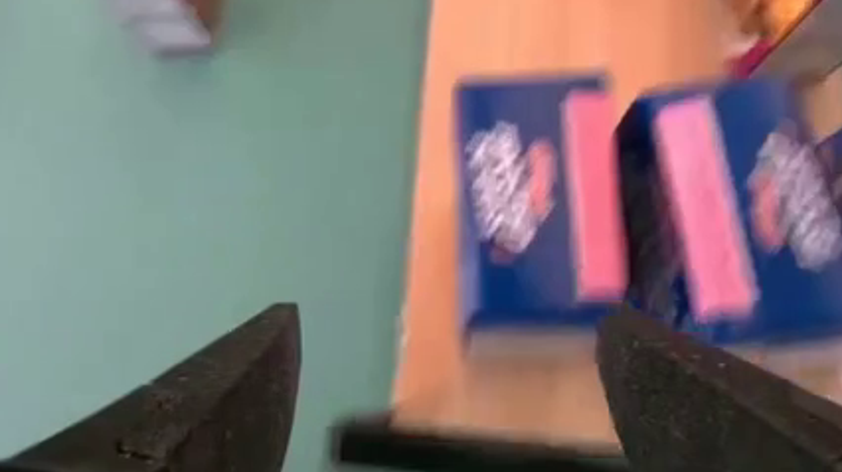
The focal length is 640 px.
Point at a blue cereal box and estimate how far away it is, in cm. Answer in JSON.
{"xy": [746, 273], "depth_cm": 15.9}
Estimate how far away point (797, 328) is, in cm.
15.7
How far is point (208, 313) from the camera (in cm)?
35.7
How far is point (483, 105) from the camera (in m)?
0.176
